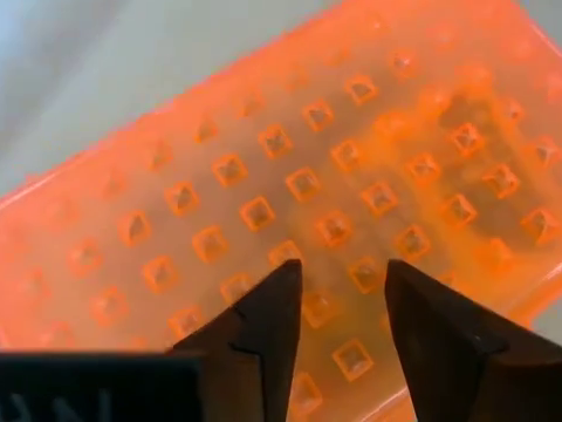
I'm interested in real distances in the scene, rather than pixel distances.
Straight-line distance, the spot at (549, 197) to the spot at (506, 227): 0.8in.
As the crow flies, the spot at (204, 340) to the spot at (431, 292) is 1.9in.
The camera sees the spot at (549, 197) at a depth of 4.8in.
